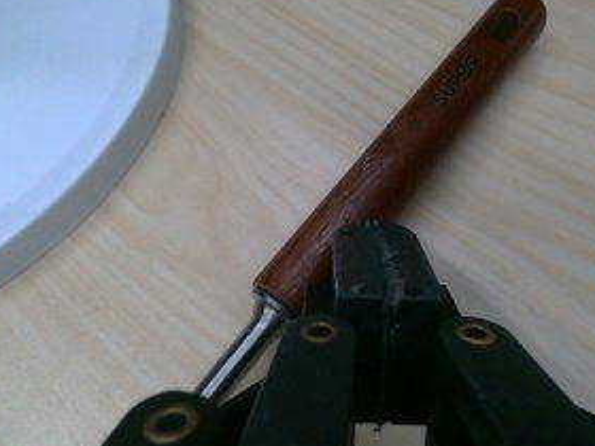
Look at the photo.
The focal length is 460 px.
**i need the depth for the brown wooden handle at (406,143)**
0.111 m

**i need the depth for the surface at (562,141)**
0.132 m

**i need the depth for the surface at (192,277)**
0.129 m

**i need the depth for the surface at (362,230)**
0.094 m

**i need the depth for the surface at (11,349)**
0.126 m

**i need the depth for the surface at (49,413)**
0.117 m

